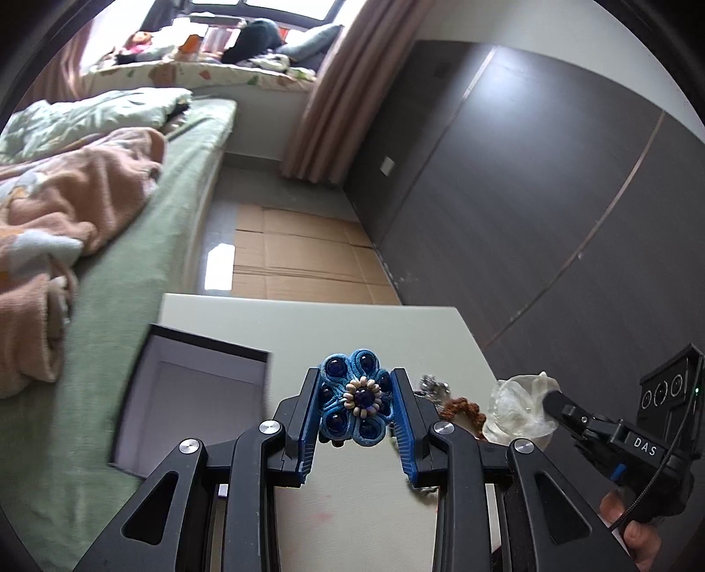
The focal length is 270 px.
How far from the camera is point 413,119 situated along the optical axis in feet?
3.53

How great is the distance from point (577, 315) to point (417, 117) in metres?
1.11

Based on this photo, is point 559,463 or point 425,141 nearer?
point 559,463

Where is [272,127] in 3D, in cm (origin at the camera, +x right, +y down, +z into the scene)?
(-48.4, -104.9, 129.0)

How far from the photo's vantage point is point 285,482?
6.5 centimetres

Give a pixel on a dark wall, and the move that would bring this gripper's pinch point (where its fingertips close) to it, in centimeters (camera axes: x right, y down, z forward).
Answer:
(551,198), offset (53.9, -33.0, 42.6)

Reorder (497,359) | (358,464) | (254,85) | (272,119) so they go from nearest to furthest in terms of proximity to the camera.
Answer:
(358,464), (497,359), (254,85), (272,119)

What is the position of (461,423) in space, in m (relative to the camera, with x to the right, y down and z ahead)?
(0.131, 0.144, 0.293)

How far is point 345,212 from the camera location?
1507 mm

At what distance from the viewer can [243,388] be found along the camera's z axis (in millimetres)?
221

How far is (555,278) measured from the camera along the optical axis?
0.56 meters

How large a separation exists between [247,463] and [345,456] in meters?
0.19

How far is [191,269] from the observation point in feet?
1.85

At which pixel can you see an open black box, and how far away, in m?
(194, 396), 0.196 m

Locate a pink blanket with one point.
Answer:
(66, 207)

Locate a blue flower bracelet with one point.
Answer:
(355, 404)

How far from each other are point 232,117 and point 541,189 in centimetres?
126.5

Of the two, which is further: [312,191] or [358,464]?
[312,191]

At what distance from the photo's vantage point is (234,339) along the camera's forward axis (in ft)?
0.84

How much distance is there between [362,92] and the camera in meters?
1.17

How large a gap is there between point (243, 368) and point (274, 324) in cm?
8.7
